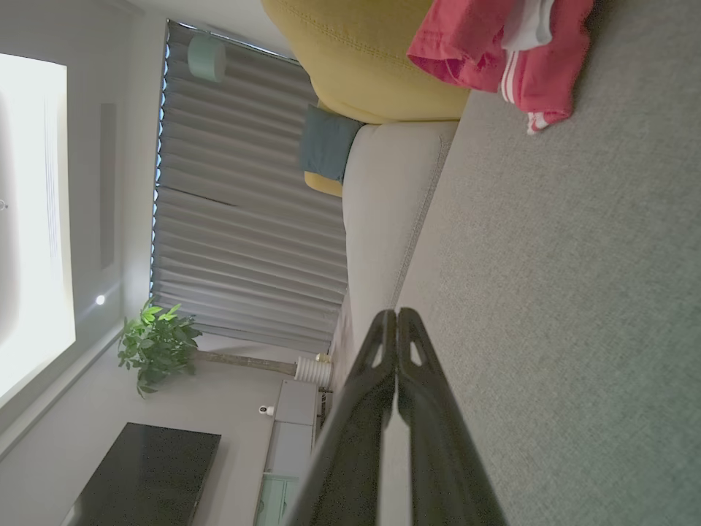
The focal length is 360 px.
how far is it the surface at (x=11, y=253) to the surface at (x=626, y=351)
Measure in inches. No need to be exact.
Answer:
150
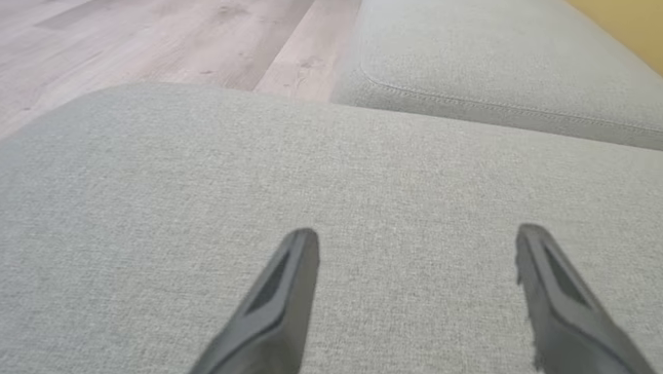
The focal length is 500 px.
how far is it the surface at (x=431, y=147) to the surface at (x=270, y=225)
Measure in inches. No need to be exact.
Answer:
7
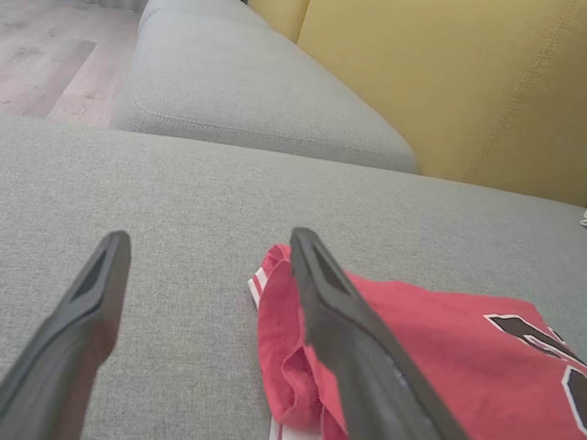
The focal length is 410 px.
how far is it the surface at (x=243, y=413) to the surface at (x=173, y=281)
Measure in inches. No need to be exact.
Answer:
4
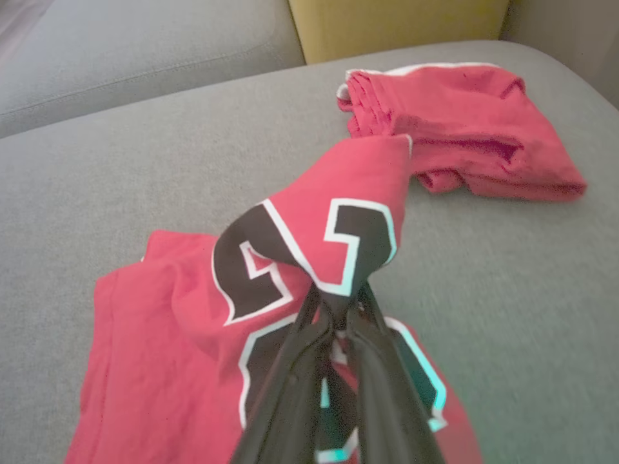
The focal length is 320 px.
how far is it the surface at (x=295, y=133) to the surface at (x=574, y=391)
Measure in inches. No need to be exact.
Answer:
11
